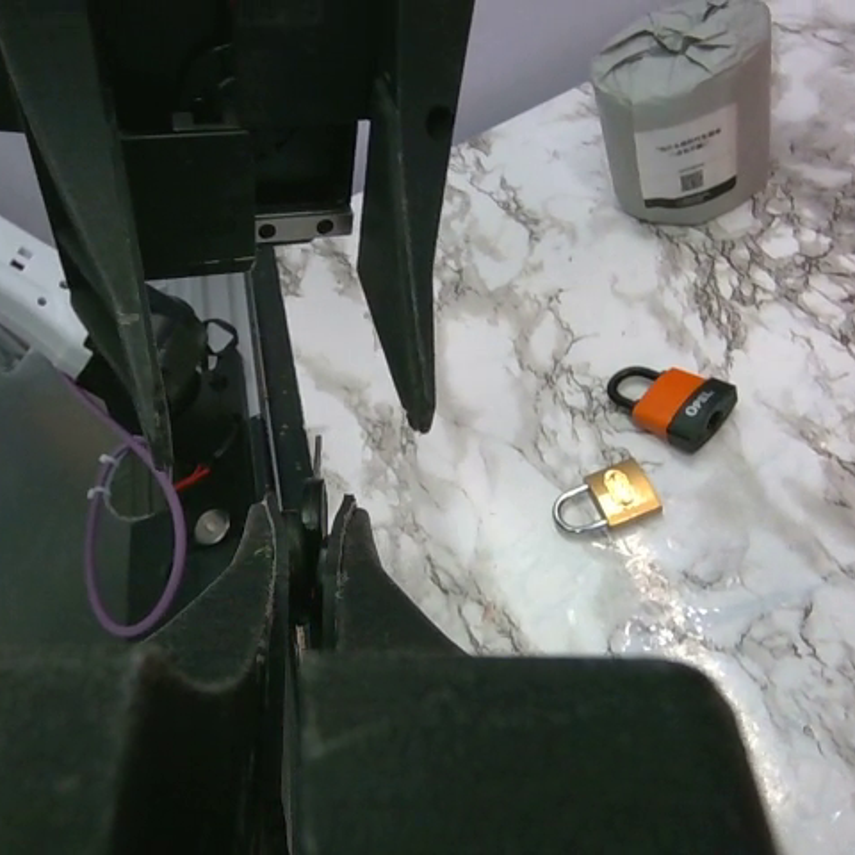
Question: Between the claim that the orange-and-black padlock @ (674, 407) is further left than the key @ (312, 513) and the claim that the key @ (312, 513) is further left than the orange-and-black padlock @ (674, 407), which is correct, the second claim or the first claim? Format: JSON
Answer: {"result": "the second claim"}

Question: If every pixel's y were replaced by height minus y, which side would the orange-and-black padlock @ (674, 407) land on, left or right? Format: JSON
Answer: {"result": "right"}

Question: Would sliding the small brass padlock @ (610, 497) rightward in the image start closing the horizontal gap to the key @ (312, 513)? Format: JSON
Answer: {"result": "no"}

